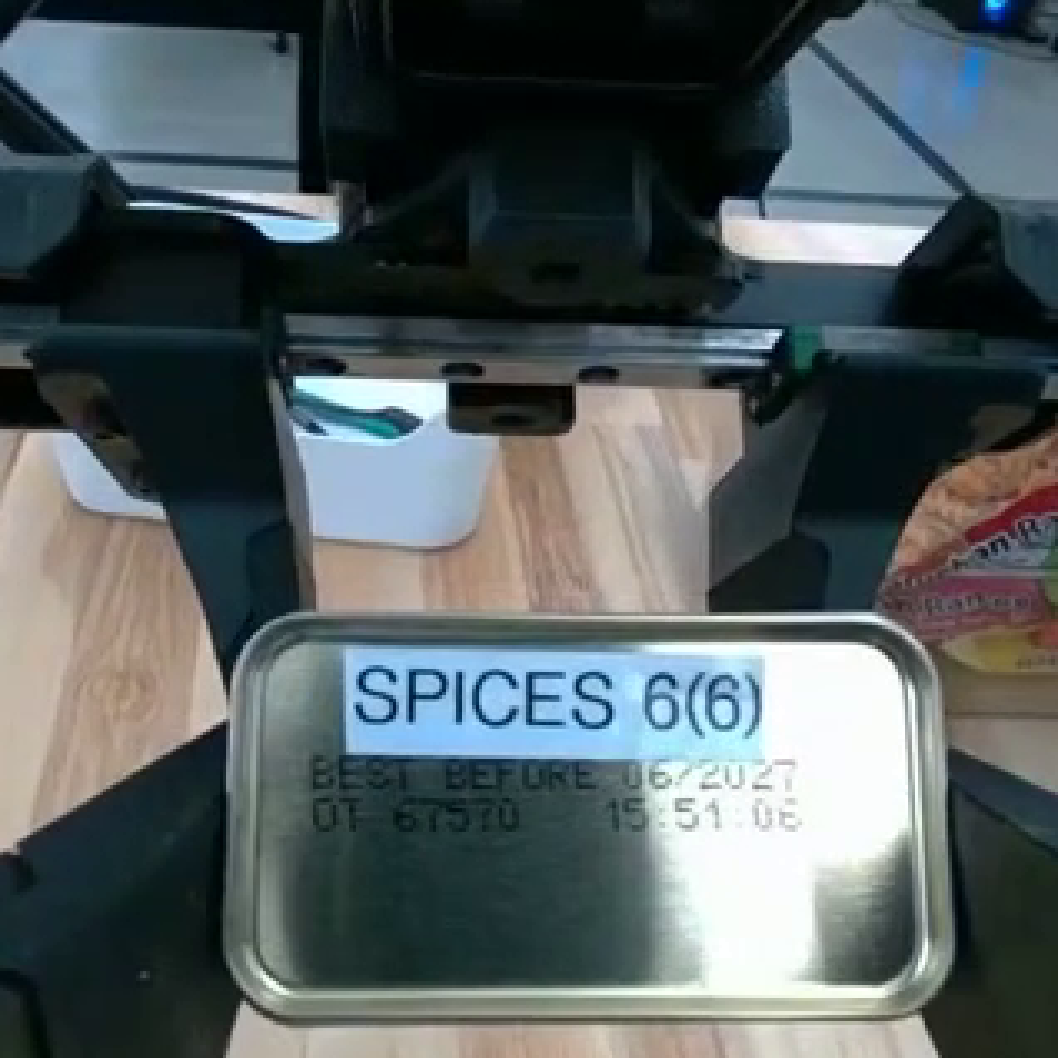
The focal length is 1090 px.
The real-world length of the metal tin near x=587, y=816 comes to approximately 58 millimeters.
